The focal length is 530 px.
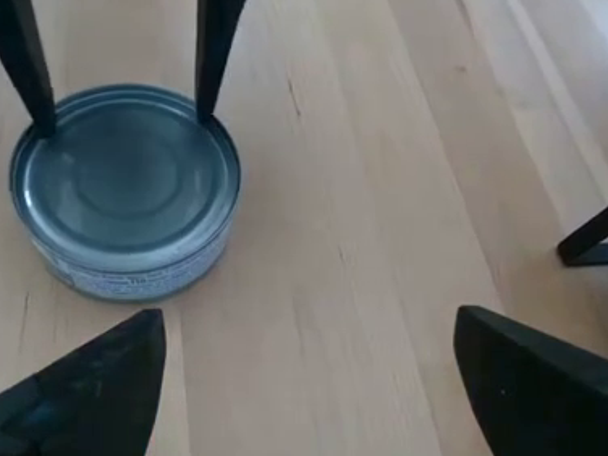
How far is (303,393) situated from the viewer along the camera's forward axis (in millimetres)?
198

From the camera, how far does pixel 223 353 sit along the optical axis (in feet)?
0.652

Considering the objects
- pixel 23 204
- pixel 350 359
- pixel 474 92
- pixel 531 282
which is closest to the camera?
pixel 23 204

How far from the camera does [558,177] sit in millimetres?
287

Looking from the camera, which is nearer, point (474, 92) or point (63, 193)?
point (63, 193)

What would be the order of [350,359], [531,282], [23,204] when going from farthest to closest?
1. [531,282]
2. [350,359]
3. [23,204]

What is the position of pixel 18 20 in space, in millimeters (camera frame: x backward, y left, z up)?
(-165, 93, 68)

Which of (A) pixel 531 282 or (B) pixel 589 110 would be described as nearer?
(A) pixel 531 282

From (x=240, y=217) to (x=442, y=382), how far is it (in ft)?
0.355

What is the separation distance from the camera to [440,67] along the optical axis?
310mm

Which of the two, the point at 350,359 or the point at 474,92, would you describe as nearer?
the point at 350,359

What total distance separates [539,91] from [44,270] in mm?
282

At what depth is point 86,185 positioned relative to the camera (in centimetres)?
18.7

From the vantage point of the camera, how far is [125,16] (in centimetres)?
27.6

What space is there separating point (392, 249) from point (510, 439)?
15.3cm

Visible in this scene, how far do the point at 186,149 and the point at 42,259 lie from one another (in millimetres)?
72

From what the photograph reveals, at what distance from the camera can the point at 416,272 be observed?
237 millimetres

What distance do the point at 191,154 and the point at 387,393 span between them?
0.120m

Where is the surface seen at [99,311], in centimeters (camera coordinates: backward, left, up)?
(-19.5, 7.9, -3.2)

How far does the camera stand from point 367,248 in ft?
0.780

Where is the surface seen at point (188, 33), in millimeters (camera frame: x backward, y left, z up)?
(-281, 62, 104)

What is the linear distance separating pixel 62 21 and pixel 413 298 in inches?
8.77

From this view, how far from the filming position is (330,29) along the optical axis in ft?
1.002
